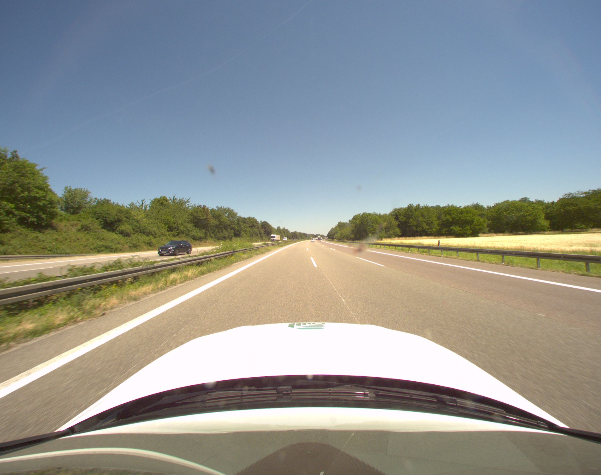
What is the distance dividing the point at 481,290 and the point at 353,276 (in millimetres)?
4122

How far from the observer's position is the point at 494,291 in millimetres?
6486

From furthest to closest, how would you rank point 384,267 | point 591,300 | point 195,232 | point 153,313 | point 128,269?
point 195,232 > point 384,267 > point 128,269 > point 591,300 > point 153,313

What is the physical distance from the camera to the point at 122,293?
6130 millimetres

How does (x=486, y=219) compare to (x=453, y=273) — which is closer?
(x=453, y=273)

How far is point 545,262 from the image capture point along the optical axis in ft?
43.9

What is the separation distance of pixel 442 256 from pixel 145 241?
44070 mm

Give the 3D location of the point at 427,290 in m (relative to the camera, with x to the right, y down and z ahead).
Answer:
(3.73, 1.54, 6.64)

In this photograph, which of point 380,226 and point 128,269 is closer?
point 128,269

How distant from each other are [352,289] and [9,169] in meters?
39.1

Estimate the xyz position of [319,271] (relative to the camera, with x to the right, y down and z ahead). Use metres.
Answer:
(0.88, 1.57, 10.82)

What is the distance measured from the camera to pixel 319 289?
697 centimetres

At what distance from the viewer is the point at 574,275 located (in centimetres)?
913

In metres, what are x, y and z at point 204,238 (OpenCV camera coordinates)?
(-28.11, 0.31, 66.96)

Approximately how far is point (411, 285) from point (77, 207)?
72.8 m

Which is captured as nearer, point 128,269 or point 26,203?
point 128,269

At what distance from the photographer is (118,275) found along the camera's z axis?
703 centimetres

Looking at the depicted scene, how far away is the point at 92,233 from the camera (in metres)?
32.5

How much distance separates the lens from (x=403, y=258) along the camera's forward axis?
56.0ft

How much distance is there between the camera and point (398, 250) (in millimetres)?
27925

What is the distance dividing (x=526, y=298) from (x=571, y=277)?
218 inches

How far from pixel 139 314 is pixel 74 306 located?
71.2 inches

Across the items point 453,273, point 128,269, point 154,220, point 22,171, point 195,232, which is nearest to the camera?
point 128,269
